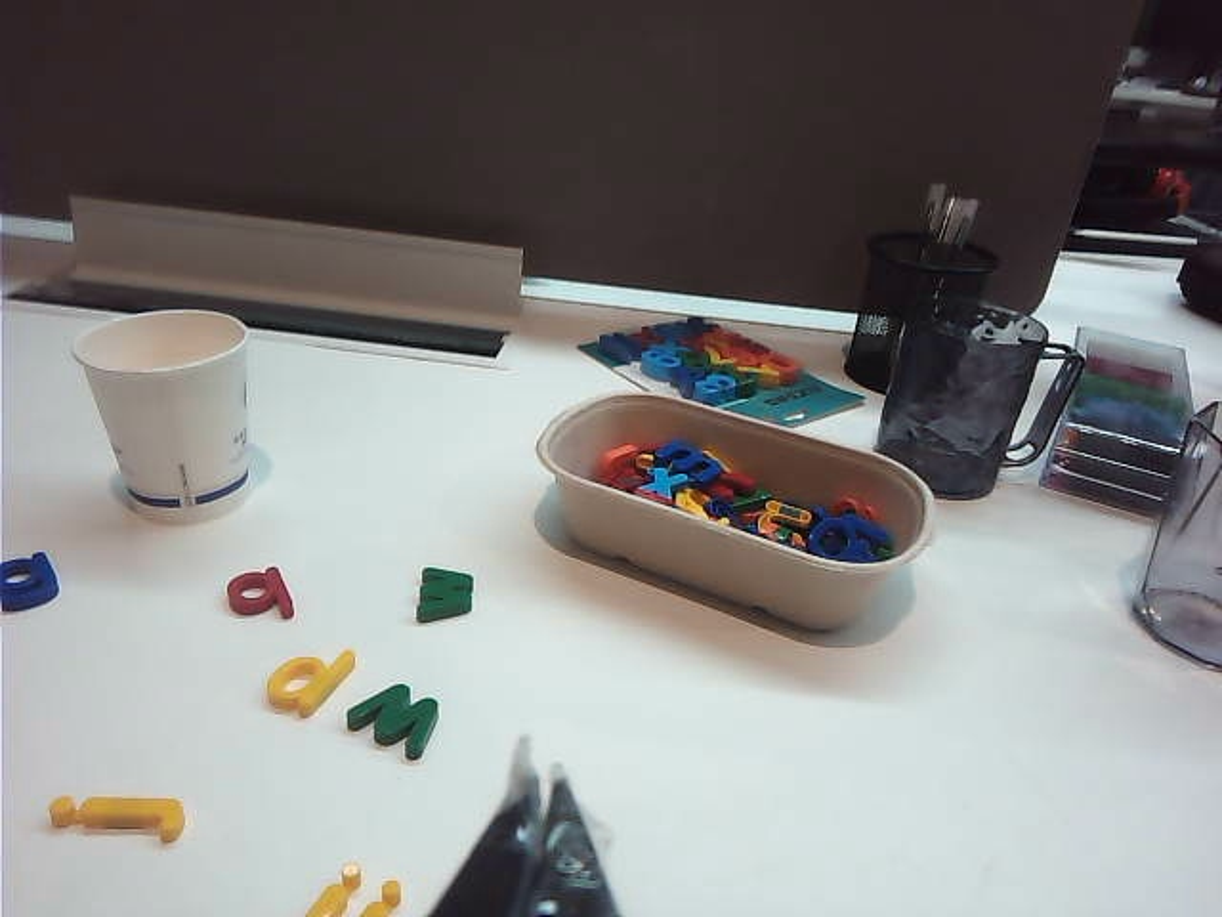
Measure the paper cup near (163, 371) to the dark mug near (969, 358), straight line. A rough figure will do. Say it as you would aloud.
three hundred ninety-five millimetres
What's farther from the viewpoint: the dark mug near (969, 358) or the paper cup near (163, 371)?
the dark mug
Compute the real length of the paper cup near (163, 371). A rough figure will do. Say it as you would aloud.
one hundred two millimetres
